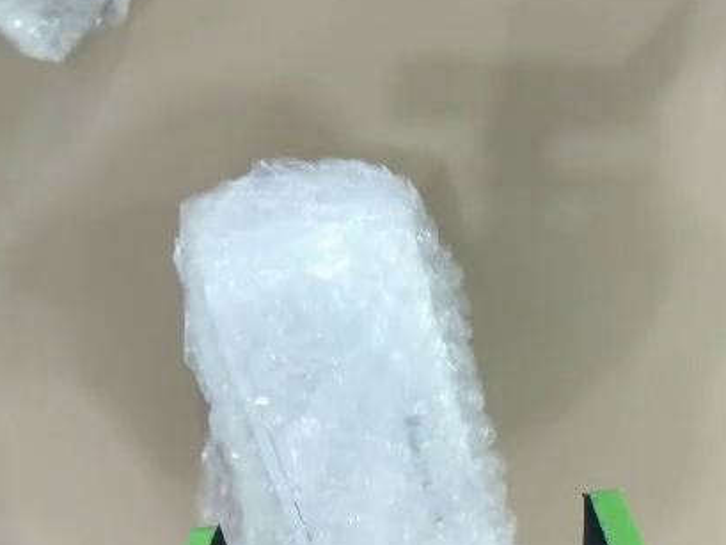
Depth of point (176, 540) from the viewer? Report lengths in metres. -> about 0.246 m
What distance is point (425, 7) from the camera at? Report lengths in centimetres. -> about 19.4 cm
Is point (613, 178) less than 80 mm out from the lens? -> no
